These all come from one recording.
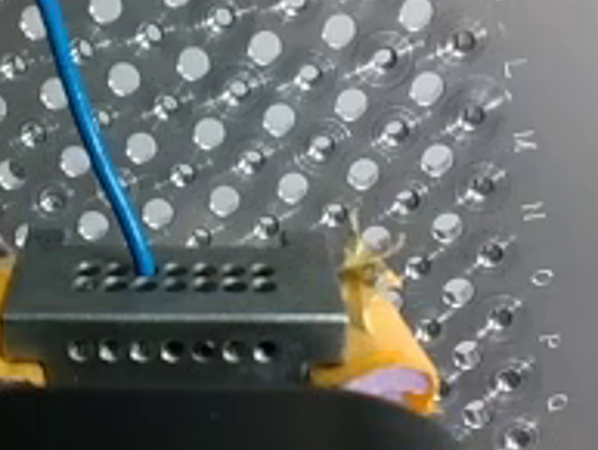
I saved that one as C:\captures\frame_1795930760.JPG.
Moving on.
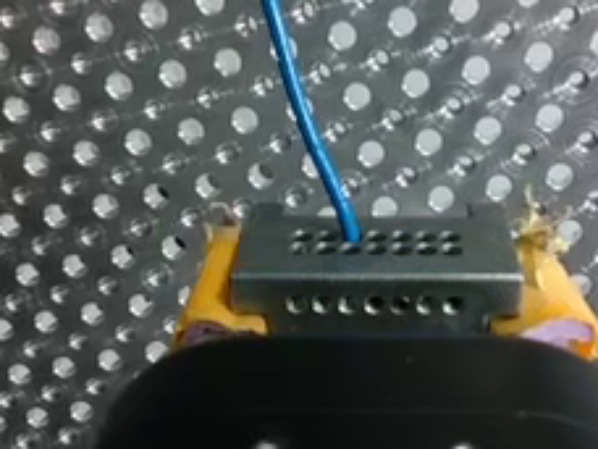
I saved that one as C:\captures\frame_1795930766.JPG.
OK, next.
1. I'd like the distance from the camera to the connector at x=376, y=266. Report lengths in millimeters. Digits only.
119
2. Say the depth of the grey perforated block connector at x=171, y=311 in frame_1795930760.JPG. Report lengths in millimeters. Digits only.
116
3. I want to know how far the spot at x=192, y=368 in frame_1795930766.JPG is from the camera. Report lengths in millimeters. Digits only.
86
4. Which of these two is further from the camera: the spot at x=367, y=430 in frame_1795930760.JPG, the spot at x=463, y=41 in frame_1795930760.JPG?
spot at x=463, y=41 in frame_1795930760.JPG
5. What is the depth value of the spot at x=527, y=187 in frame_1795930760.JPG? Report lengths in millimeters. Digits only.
267
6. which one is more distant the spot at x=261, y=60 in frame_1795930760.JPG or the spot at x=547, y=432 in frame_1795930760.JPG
spot at x=547, y=432 in frame_1795930760.JPG
